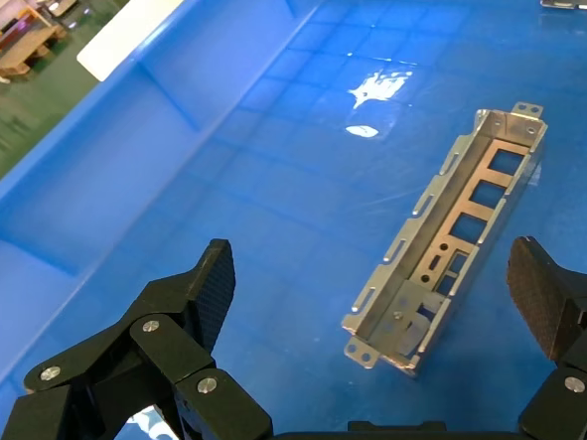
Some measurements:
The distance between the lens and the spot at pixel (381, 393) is 173 mm.
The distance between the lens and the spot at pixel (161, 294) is 126 mm.
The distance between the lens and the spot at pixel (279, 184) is 259 mm.
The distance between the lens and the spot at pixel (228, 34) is 301 mm.
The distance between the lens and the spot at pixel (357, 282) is 205 mm.
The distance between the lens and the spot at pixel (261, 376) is 200 mm.
